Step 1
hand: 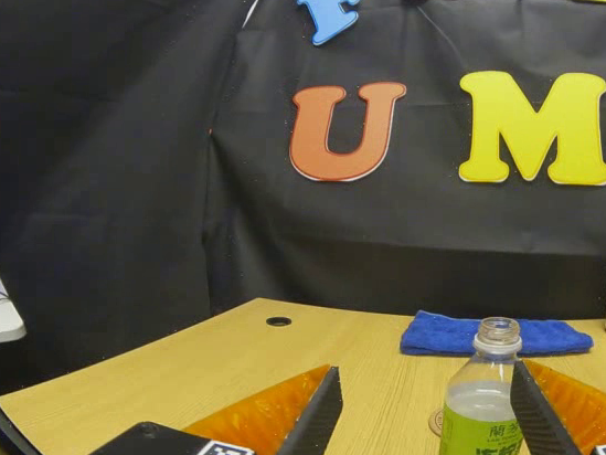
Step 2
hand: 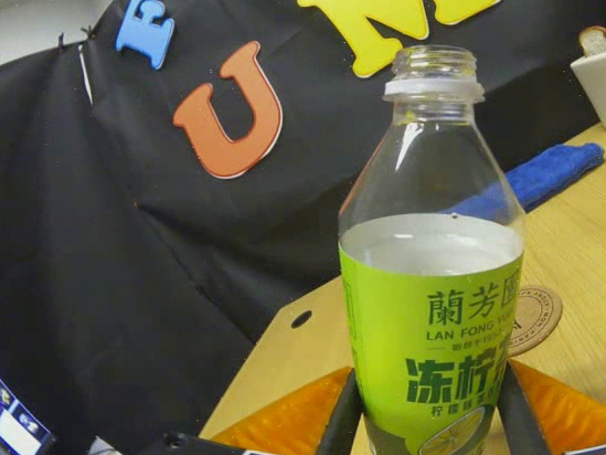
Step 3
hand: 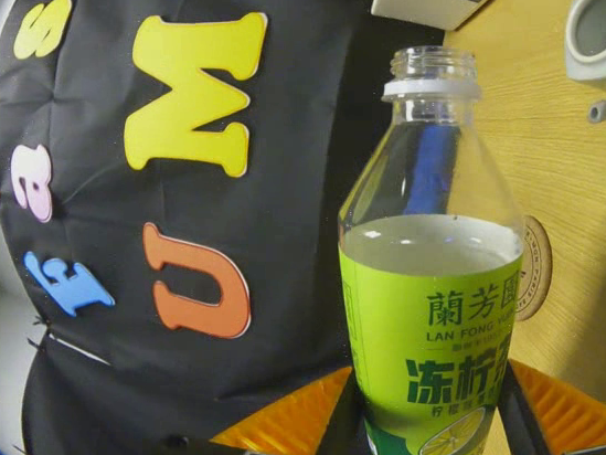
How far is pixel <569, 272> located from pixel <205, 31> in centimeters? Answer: 68.8
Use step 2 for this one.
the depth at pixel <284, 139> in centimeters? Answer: 70.5
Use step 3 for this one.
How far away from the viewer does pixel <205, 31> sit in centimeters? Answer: 55.1
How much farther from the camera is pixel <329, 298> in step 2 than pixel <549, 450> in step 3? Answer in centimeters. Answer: 59.5
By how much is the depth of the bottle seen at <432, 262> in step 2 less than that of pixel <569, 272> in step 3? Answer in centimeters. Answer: 10.2
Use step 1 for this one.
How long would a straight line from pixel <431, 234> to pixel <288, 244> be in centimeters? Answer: 34.0
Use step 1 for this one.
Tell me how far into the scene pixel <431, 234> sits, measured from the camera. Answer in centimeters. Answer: 67.8
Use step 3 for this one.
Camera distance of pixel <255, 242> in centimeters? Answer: 70.3
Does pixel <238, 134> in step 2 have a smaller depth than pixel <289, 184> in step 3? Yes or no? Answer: no
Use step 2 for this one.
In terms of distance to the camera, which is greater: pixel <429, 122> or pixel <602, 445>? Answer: pixel <429, 122>
